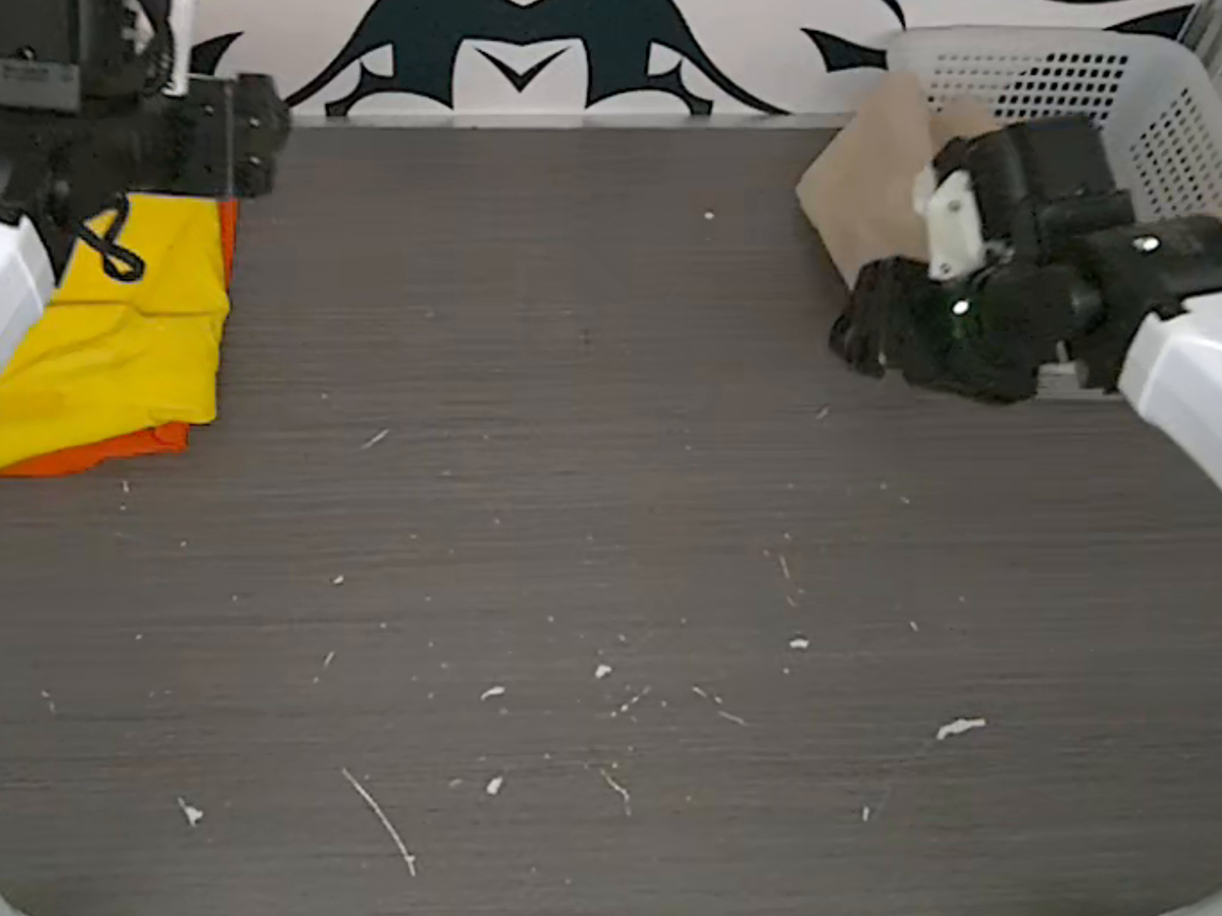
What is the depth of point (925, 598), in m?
0.947
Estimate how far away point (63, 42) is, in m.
0.612
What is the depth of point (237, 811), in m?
0.858
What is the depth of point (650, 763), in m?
0.885
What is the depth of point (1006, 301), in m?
0.694
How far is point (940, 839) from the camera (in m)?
0.847
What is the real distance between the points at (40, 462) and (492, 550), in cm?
33.5
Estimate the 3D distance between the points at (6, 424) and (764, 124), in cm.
72.9
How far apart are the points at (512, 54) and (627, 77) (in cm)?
11.2
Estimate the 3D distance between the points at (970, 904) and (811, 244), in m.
0.517
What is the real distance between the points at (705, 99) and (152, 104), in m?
0.695
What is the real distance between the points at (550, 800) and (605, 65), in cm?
65.1
